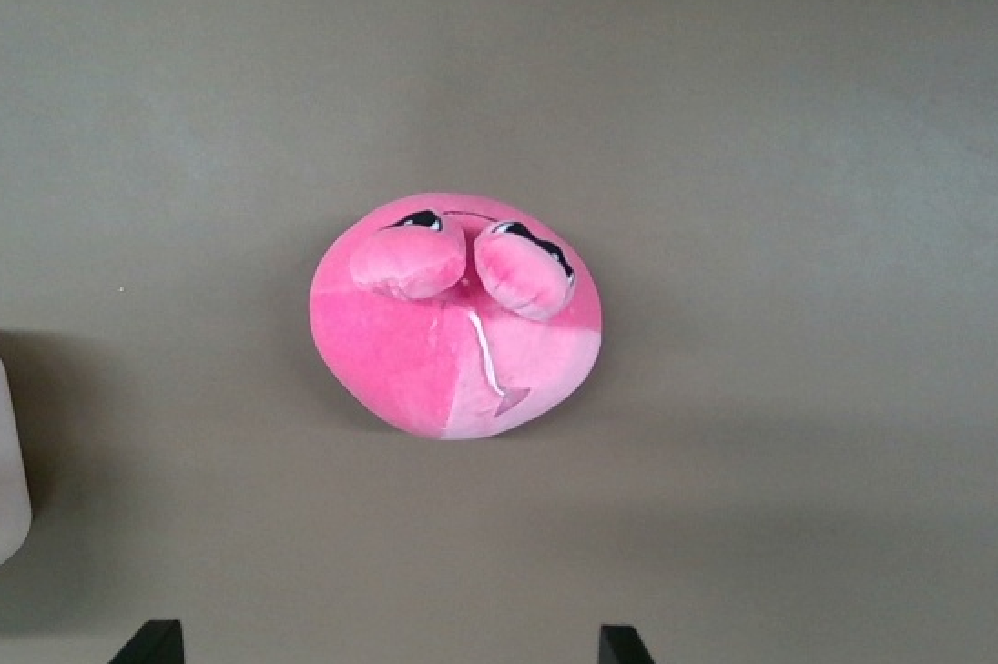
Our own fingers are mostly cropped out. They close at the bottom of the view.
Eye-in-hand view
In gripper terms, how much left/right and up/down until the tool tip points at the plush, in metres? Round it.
0.02 m right and 0.07 m up
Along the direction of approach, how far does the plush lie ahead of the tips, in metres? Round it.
0.23 m
